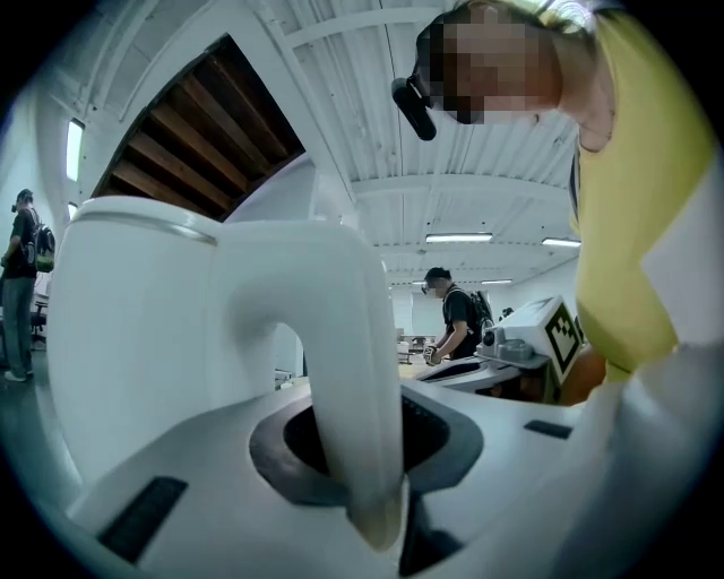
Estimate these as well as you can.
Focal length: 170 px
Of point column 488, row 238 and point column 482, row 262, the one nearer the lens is point column 488, row 238.
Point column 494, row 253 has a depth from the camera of 3.50 m.
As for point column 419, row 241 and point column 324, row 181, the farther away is point column 419, row 241.
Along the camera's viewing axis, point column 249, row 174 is 1.37 m out.
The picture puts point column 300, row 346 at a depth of 1.24 m.
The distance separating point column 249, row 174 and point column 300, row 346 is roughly 1.77 m.
